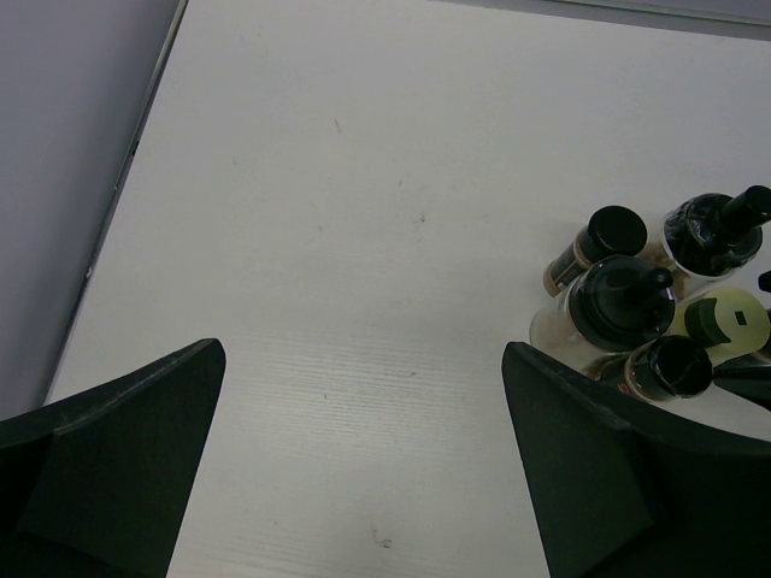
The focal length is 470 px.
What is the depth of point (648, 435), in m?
0.074
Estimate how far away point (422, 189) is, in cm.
45.2
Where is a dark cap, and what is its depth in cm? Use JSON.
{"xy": [617, 231], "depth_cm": 32.5}
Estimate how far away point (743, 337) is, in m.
0.299
